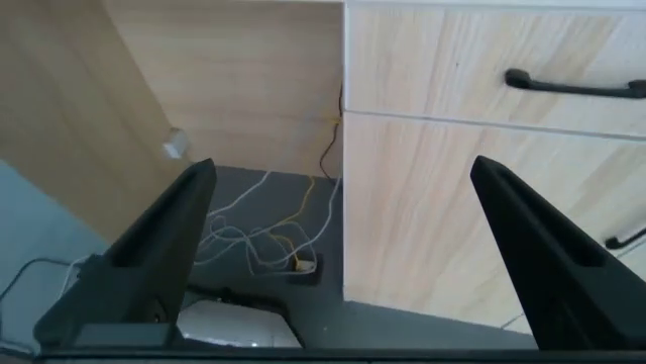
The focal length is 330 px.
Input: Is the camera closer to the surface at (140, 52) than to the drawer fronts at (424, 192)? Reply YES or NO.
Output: NO
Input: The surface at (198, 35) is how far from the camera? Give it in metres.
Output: 0.964 m
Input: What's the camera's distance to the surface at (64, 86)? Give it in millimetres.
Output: 894 mm
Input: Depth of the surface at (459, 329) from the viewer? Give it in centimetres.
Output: 104.2 cm
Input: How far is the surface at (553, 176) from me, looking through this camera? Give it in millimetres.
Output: 432 mm
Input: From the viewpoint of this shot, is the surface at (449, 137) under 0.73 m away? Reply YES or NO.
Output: YES
